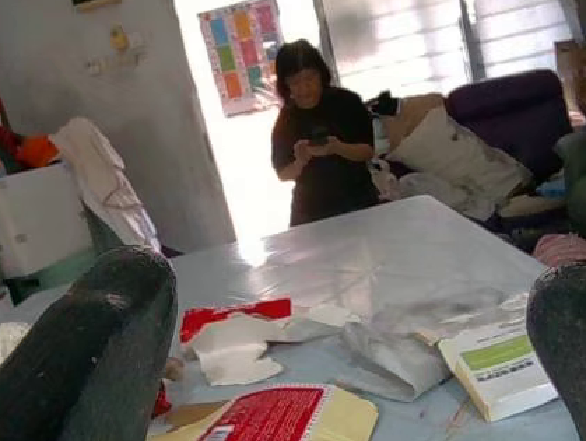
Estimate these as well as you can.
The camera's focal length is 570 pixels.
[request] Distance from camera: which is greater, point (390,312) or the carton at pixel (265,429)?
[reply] Point (390,312) is farther.
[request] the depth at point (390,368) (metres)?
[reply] Its depth is about 0.395 metres.
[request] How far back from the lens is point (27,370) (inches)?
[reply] It's about 2.5 inches away.
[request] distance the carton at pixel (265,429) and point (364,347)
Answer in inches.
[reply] They're about 4.0 inches apart.
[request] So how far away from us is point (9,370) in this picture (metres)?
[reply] Estimated at 0.064 metres.
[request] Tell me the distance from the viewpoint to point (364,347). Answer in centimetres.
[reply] The depth is 42.5 centimetres.
